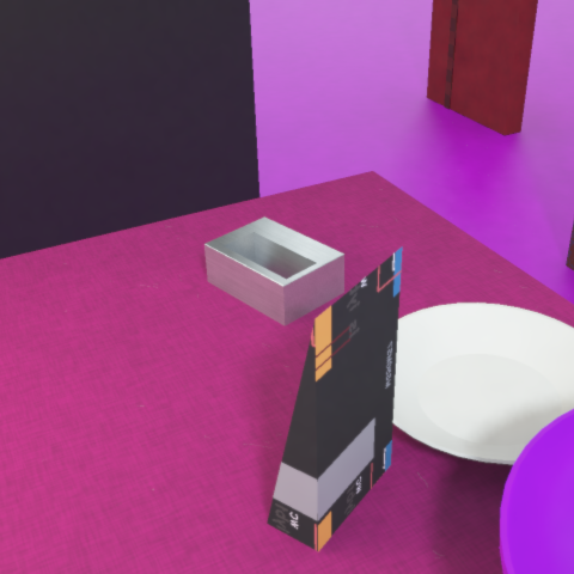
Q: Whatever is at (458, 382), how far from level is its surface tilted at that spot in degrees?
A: 0°
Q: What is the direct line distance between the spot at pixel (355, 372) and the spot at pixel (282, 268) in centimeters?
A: 27.2 centimeters
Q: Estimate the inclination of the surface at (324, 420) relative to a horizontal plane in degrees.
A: 90°
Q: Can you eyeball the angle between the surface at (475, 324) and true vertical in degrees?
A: 56°
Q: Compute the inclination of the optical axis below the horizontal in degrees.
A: 32°
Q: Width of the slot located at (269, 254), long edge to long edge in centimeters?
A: 3.4 centimeters
